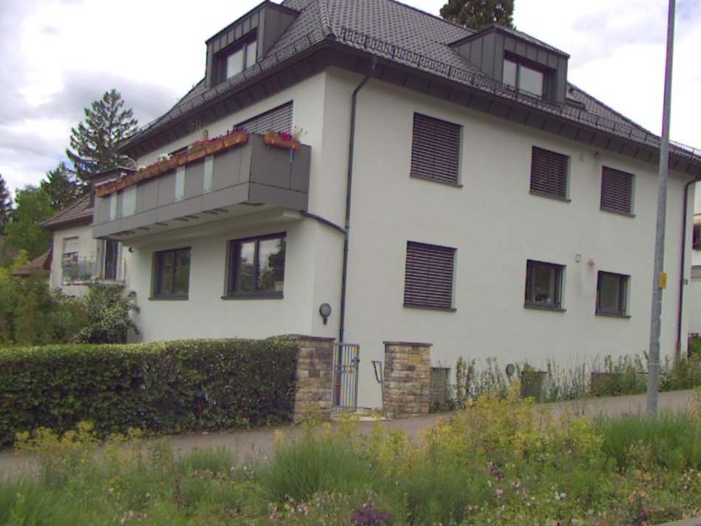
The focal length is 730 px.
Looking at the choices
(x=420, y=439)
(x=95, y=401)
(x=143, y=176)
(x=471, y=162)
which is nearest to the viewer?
(x=420, y=439)

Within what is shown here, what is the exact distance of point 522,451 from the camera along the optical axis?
22.3 feet

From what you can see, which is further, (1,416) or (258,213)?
(258,213)

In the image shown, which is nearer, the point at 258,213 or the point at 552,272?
the point at 258,213

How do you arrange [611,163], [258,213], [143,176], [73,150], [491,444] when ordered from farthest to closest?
[73,150], [611,163], [143,176], [258,213], [491,444]

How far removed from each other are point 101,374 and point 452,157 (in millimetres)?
10794

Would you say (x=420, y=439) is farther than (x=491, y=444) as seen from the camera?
No

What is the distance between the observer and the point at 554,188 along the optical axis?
1970 centimetres

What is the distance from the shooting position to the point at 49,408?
8639mm

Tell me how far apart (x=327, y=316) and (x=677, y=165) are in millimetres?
13640

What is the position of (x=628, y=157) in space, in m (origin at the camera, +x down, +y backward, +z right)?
(-2.83, -21.53, 7.78)

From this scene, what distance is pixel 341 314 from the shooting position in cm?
1526

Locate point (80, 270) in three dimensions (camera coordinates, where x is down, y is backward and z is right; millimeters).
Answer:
(301, -30393, -11585)

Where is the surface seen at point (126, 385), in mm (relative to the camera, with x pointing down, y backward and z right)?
(1513, -9181, -2923)

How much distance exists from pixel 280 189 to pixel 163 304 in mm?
7436

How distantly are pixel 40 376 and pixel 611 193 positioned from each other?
17053 millimetres

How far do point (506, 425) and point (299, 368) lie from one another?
4013mm

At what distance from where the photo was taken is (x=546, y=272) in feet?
65.6

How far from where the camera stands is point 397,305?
16222mm

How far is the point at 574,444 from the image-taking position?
6202mm

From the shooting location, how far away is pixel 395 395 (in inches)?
450

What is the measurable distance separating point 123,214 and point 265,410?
11.2 meters

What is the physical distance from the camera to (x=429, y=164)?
55.9ft
